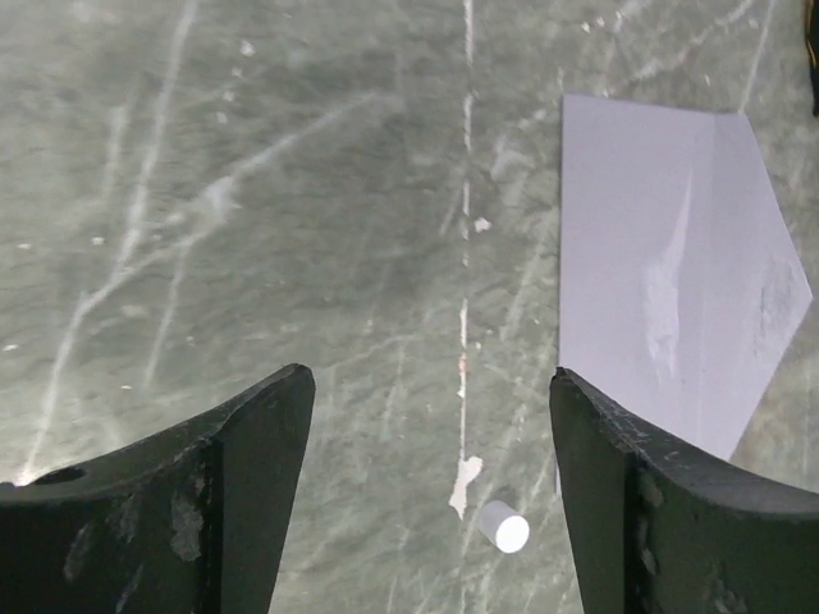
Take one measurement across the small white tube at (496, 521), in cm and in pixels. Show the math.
Physical size ≈ 2.8 cm
Endpoints: (481, 508), (524, 544)
Size in the image = sqrt((524 - 481)^2 + (544 - 508)^2) = 56 px
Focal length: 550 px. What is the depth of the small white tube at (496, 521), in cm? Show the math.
Distance = focal length * physical size / size in the image = 550 * 2.8 / 56 = 27.5 cm
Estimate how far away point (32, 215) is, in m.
0.20
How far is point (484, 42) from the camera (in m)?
0.27
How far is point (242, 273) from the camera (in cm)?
23.2
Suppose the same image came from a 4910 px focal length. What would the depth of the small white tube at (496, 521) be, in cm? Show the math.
Distance = focal length * physical size / size in the image = 4910 * 2.8 / 56 = 245.5 cm
